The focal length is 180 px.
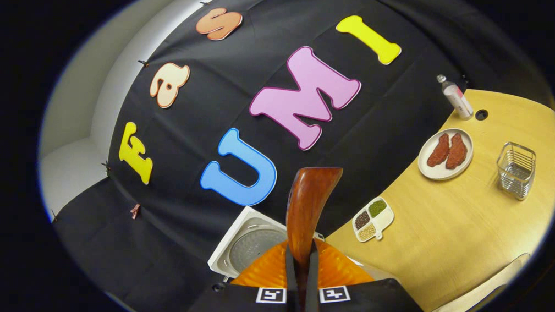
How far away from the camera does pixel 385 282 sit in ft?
0.169

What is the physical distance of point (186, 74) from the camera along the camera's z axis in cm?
63.7

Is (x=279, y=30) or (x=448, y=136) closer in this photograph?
(x=448, y=136)

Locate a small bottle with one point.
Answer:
(455,97)

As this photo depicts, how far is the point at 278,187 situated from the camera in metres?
0.728

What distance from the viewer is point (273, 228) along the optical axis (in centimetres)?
41.2

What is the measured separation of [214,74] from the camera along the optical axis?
63.0 cm

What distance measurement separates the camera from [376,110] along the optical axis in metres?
0.580

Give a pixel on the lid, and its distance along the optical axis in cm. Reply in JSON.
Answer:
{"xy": [247, 242], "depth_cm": 40.3}

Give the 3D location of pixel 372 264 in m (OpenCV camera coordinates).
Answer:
(0.267, 0.365, 0.368)

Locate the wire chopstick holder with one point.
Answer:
(516,170)

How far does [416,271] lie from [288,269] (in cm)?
41.1

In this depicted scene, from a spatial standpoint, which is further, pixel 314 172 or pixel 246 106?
pixel 246 106

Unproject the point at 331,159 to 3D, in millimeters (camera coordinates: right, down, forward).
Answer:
(210, 14, 663)

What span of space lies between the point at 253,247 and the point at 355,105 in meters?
0.632

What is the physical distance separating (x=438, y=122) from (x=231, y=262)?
992mm

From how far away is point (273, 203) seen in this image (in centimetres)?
75.3

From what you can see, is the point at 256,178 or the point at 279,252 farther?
the point at 256,178

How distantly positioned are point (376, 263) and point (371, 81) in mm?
717

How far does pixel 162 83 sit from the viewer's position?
664mm
